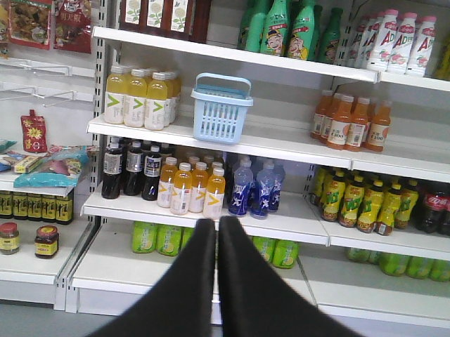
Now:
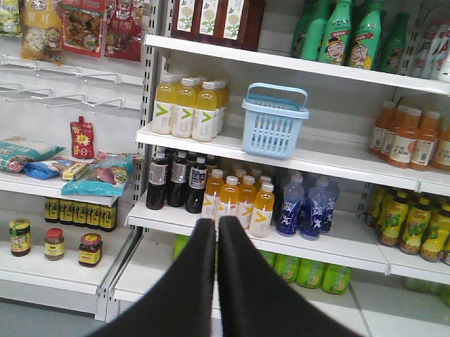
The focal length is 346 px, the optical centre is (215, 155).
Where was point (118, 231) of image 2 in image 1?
[75, 223]
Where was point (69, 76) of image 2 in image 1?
[18, 69]
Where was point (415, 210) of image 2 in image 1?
[351, 187]
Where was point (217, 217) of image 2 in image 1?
[172, 203]
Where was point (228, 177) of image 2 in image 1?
[181, 164]
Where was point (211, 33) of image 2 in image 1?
[158, 25]
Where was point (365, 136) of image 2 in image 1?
[307, 122]
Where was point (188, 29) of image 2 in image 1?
[136, 22]
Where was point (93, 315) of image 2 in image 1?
[51, 305]
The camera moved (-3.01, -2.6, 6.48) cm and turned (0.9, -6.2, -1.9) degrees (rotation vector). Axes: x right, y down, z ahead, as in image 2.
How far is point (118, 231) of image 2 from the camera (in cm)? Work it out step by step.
Match in image 1: (75, 223)
Lens distortion: small
Corrected for the turn = (75, 223) rotated by (-0.9, 6.2, 1.9) degrees = (114, 222)
Shift in y = 222 - 231 = -9 px, too small to triangulate
Depth ≈ 135.1 cm
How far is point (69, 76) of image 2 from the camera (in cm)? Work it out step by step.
Match in image 1: (18, 69)
Lens distortion: small
Corrected for the turn = (18, 69) rotated by (-0.9, 6.2, 1.9) degrees = (68, 74)
Shift in y = 74 - 76 = -2 px, too small to triangulate
Depth ≈ 137.1 cm
